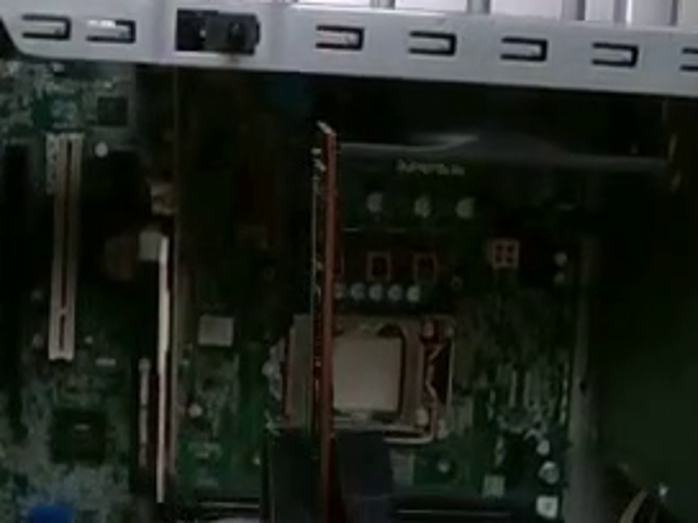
**Does the surface at (337, 349) appear closer to the camera than the surface at (422, 19) in this picture? (yes/no)**
No

**Does the surface at (450, 42) appear closer to the camera than the surface at (239, 357) in this picture? (yes/no)**
Yes

**What's the camera's distance to the surface at (6, 139), in millimeters? No need to be exact.**
378

**Depth reading at the surface at (463, 178), in millimeters? No need to be exact.**
408

**Estimate how far the surface at (406, 467) lies from the surface at (463, 178) in the physical scene. (Unit: millimeters) No need to be exact.**
119

